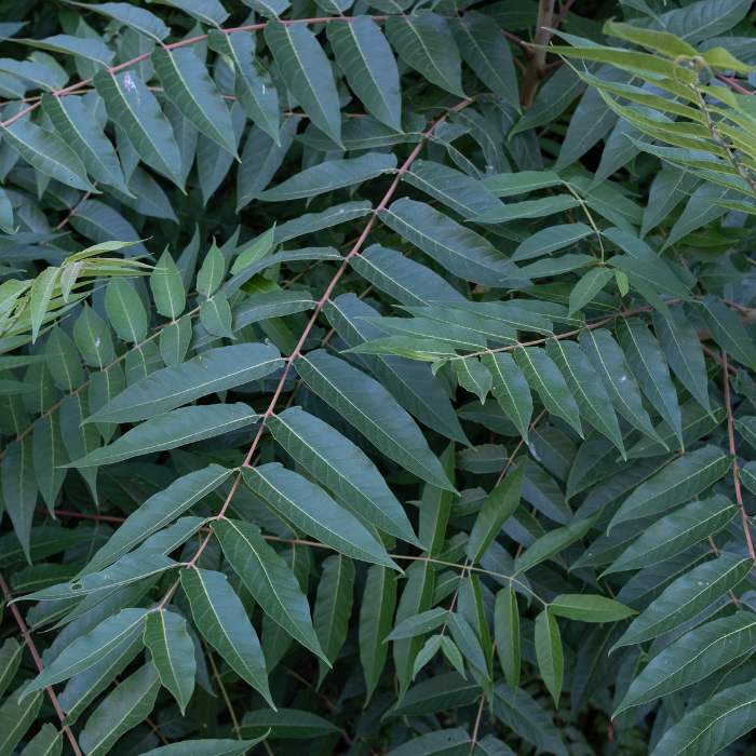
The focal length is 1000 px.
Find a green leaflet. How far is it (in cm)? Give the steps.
Location: (191, 382)
Opposite edges: (88, 419), (278, 350)
Size in the image = √((278 - 88)² + (419 - 350)²) = 202 px
Real size ≈ 12.0 cm
Depth = focal length × real size / size in the image = 1000 × 12.0 / 202 = 59.4 cm
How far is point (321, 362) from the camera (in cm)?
61.4
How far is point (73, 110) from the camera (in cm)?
70.8
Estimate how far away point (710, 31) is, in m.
0.691
